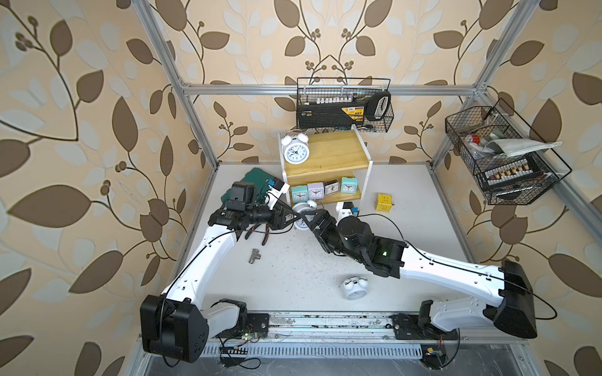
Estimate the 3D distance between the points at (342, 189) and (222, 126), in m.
0.647
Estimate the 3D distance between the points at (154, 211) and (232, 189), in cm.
38.0
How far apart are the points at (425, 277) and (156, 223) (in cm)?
86.5
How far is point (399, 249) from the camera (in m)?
0.533
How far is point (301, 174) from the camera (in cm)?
73.9
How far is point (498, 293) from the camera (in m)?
0.413
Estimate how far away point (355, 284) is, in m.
0.759
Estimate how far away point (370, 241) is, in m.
0.539
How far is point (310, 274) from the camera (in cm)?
86.6
